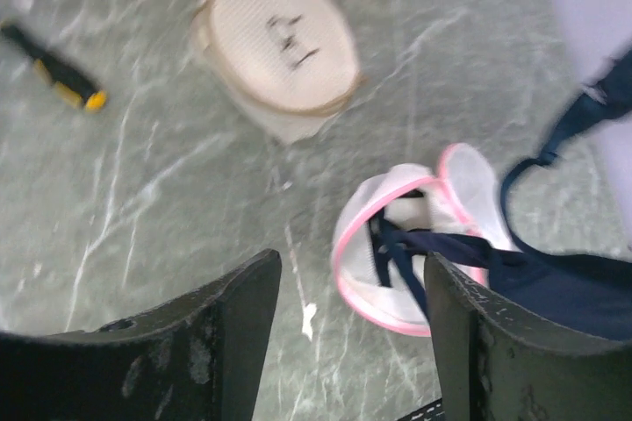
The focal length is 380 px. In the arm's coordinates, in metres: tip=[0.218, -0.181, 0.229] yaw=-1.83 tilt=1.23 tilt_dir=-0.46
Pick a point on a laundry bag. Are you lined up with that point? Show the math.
Laundry bag: at (273, 44)
Where the gripper would land if lowered straight down: (237, 293)
Gap right in the picture ≈ 0.003 m
Gap up in the picture ≈ 0.247 m
Picture right, in the arm's axes = (cos(yaw), sin(yaw)) = (cos(-1.83), sin(-1.83)) = (-0.256, -0.967)
Picture up, in the arm's axes = (-sin(yaw), cos(yaw)) = (0.967, -0.256)
Move = gap right × picture right + gap up × picture up = 0.003 × (-0.256, -0.967) + 0.247 × (0.967, -0.256) = (0.238, -0.066) m
New position = tip + move = (0.218, -0.181) + (0.238, -0.066) = (0.456, -0.247) m
Distance to move = √(0.238² + (-0.066)²) = 0.247 m
Lined up (within 0.02 m)? 0.247 ≥ 0.02, so no
